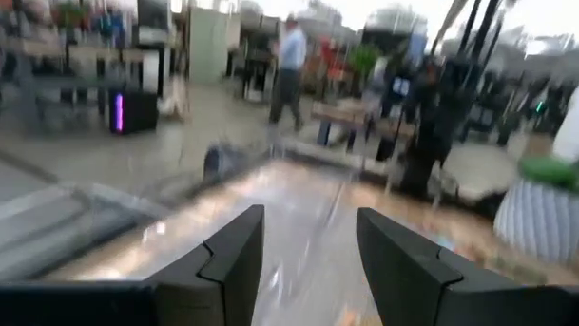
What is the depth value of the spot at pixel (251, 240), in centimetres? about 8cm
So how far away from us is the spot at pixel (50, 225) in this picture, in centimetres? about 39cm
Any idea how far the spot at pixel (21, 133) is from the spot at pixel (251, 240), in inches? about 167in
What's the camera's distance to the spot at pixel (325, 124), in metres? about 2.05m
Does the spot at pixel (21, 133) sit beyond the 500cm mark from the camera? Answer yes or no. no
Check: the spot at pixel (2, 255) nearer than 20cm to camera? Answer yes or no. no
